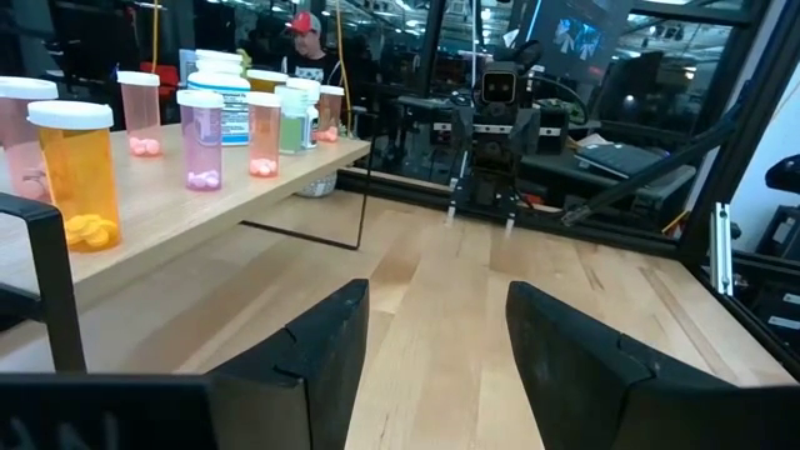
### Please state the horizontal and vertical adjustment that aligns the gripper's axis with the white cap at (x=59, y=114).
17.1 cm left, then 4.2 cm up

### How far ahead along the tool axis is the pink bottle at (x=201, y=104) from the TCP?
around 19.1 cm

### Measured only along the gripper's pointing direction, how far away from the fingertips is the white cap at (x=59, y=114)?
around 9.6 cm

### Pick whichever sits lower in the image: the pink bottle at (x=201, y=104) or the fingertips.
the fingertips

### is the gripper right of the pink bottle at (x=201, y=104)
yes

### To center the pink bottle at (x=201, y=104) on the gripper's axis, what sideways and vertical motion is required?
14.9 cm left, then 4.2 cm up

